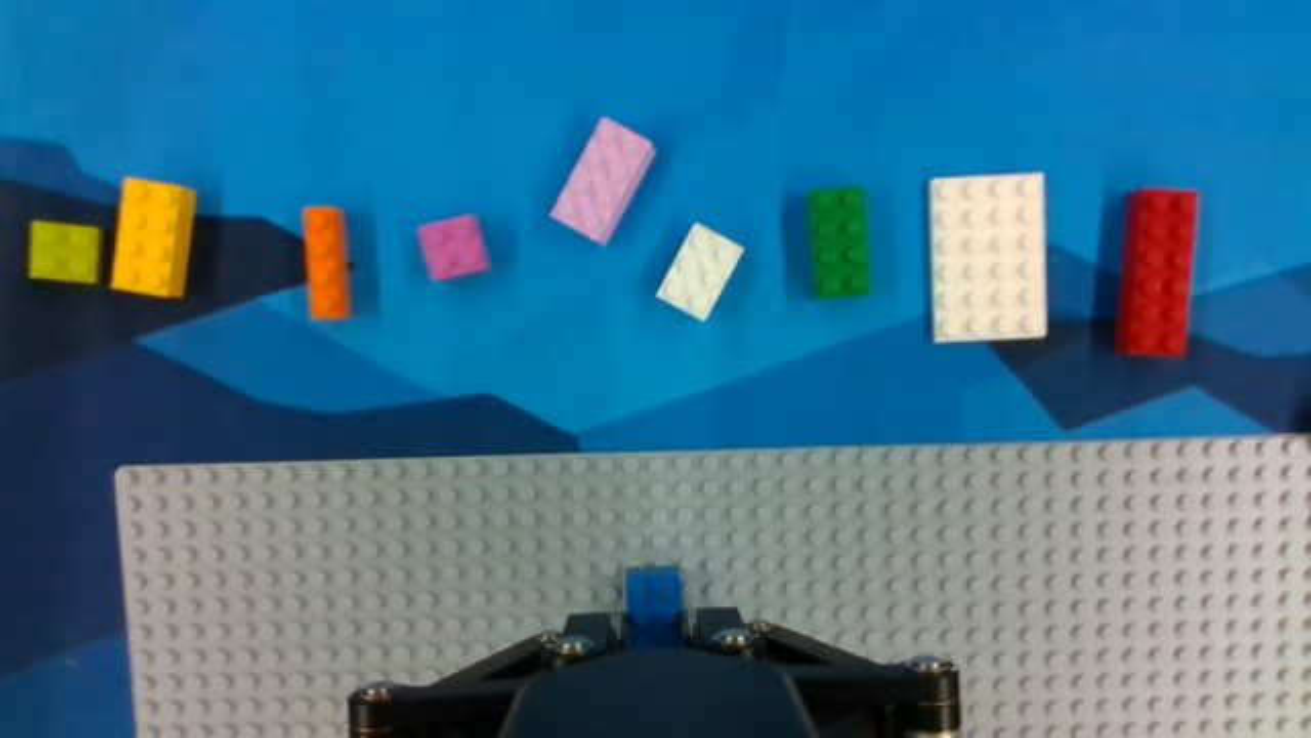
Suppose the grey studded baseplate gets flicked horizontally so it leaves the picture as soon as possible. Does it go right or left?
Right.

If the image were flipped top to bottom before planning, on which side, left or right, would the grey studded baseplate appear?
Right.

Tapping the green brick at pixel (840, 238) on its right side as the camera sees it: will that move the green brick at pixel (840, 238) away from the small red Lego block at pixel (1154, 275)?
Yes.

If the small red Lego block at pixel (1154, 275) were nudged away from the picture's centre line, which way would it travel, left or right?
Right.

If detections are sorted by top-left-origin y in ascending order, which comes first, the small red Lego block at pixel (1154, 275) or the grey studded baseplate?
The small red Lego block.

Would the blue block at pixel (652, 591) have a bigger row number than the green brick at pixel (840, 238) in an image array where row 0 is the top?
Yes.

